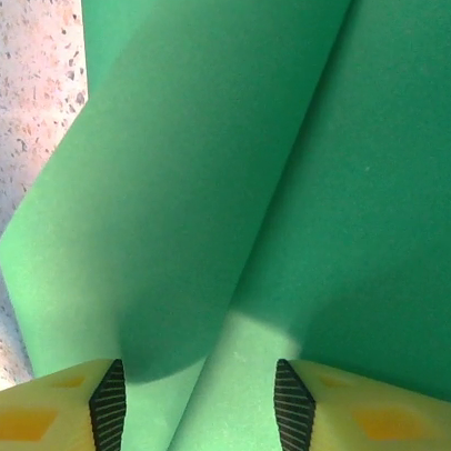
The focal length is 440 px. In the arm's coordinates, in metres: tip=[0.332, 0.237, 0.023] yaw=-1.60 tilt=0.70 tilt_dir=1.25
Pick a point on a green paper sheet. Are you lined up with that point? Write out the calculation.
Green paper sheet: at (171, 241)
Spot straight below the gripper: (241, 348)
Gap right in the picture ≈ -0.015 m
Gap up in the picture ≈ 0.026 m
Picture right, in the arm's axes = (cos(yaw), sin(yaw)) = (cos(-1.60), sin(-1.60)) = (-0.029, -1.000)
Picture up, in the arm's axes = (-sin(yaw), cos(yaw)) = (1.000, -0.029)
Move = gap right × picture right + gap up × picture up = -0.015 × (-0.029, -1.000) + 0.026 × (1.000, -0.029) = (0.026, 0.014) m
New position = tip + move = (0.332, 0.237) + (0.026, 0.014) = (0.358, 0.251) m
Distance to move = √(0.026² + 0.014²) = 0.030 m
Lined up (within 0.02 m)? 0.030 ≥ 0.02, so no
